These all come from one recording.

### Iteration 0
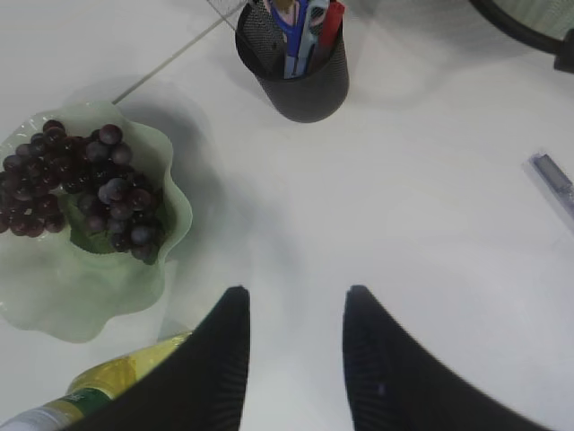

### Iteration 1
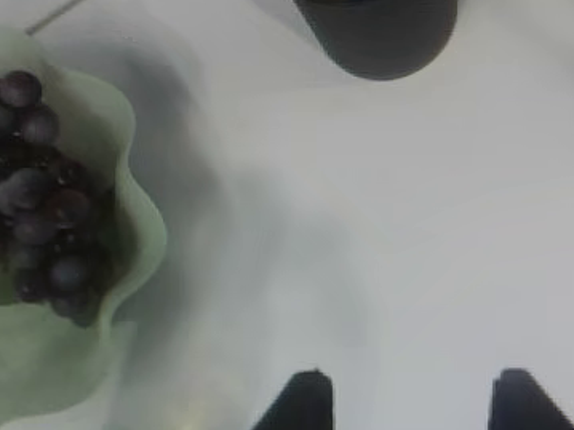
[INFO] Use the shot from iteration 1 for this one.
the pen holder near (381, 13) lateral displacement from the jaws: Left 0.010 meters.
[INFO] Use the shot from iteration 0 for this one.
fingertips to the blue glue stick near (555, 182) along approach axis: 0.255 meters.
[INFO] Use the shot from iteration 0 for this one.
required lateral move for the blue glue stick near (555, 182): Right.
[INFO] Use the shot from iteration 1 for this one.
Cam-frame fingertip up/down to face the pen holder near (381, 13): Up.
